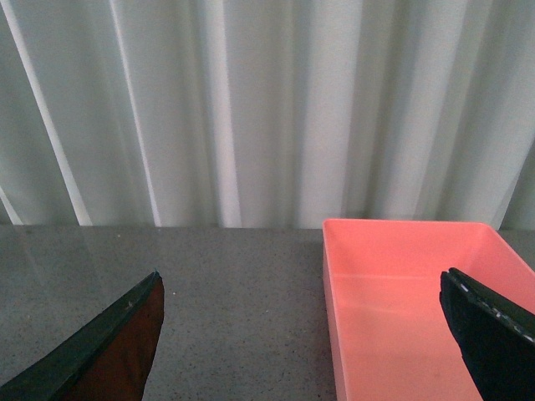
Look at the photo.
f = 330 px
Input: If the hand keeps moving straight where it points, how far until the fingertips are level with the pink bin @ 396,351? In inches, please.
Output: About 7.6 inches along the axis.
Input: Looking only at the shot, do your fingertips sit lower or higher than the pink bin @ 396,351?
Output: The fingertips are higher in the shot.
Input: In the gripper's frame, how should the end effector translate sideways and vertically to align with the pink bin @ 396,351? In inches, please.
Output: Shift 6.0 inches right and 11.7 inches down.
